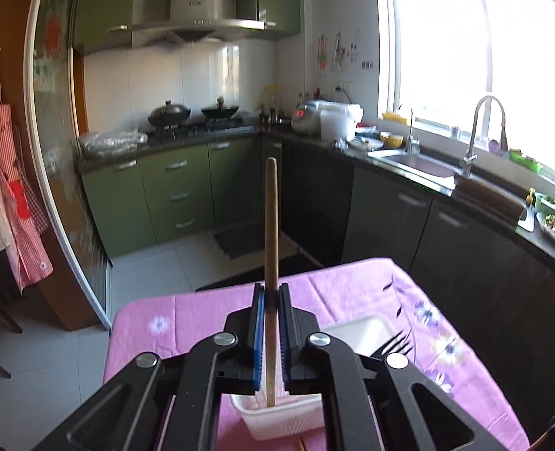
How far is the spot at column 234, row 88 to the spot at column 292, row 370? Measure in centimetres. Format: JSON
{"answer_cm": 231.1}
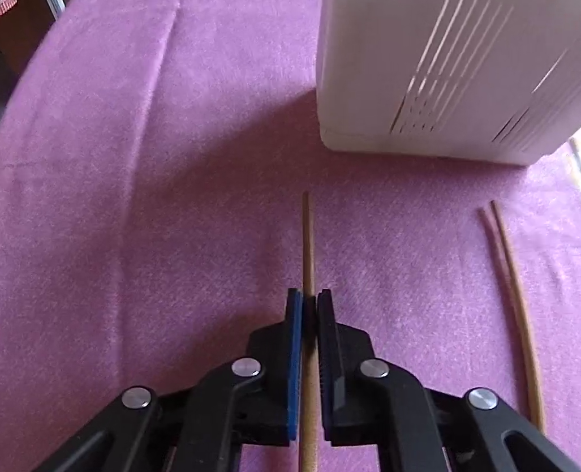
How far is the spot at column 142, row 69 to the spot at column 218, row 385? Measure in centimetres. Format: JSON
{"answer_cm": 18.7}
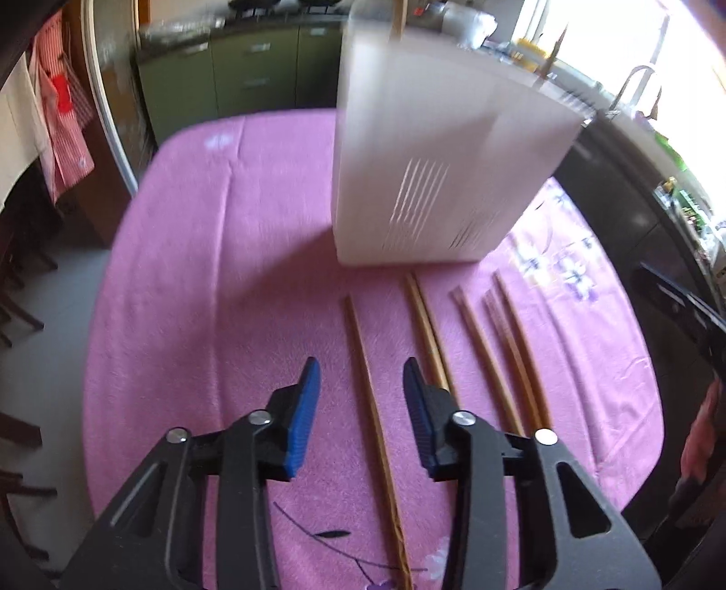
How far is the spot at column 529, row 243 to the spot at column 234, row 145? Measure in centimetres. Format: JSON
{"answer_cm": 35.7}
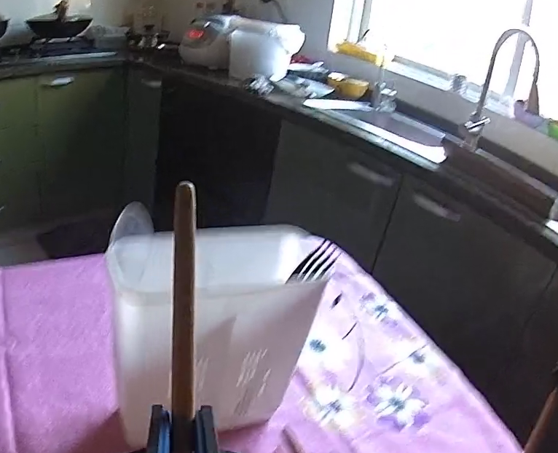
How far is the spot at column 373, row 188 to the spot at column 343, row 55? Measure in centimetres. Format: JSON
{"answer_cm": 85.2}
